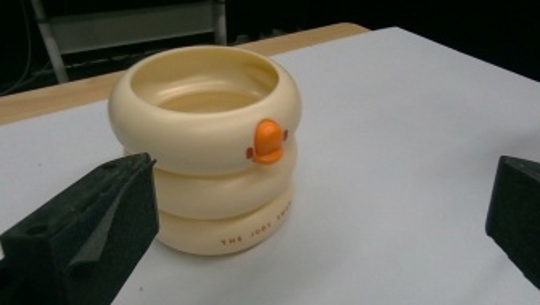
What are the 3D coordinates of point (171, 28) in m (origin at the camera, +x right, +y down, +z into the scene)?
(-0.468, -0.593, 1.679)

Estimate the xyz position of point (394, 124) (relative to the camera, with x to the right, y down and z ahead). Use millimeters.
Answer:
(124, -28, 341)

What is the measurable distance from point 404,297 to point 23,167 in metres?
0.286

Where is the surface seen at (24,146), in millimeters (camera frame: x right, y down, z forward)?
(-200, -5, 294)

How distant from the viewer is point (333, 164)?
28.9 cm

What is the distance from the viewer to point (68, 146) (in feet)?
0.972

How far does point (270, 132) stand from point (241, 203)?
1.76 inches

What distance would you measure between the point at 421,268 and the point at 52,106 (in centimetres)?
38.1

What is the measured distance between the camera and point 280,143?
170mm

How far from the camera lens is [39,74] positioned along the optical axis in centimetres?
160.1

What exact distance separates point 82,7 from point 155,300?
5.207ft

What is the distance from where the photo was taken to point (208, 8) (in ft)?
5.659

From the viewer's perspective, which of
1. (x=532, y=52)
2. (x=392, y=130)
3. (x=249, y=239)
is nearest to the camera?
(x=249, y=239)

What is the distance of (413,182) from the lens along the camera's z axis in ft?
0.900

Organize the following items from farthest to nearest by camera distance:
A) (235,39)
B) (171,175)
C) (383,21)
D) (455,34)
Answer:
(235,39), (383,21), (455,34), (171,175)

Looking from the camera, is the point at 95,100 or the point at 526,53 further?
the point at 526,53

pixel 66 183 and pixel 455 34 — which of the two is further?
pixel 455 34

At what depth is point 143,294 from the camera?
0.643 ft

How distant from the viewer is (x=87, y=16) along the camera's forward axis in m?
1.469

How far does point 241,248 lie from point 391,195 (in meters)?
0.125

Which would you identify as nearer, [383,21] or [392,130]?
[392,130]

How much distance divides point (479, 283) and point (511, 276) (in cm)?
2.4

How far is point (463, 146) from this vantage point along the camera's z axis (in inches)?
12.39
